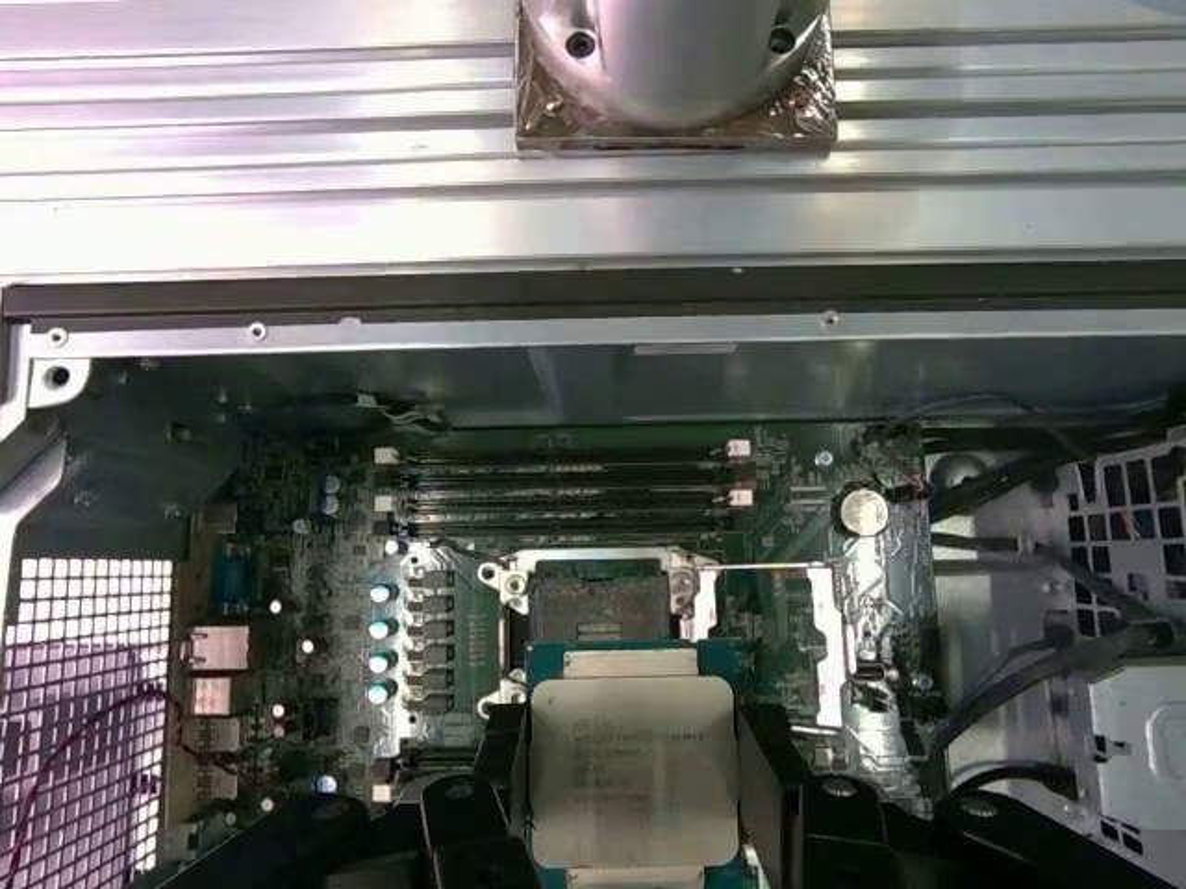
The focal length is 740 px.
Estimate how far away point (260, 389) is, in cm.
25.8
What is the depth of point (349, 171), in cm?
36.5
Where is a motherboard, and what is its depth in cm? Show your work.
Position in the image: (393, 569)
Edge pixels: (210, 614), (934, 614)
Size in the image = 934 − 210 = 724 px
Physical size ≈ 30.4 cm
Depth = focal length × physical size / size in the image = 740 × 30.4 / 724 = 31.1 cm
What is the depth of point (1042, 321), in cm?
17.4
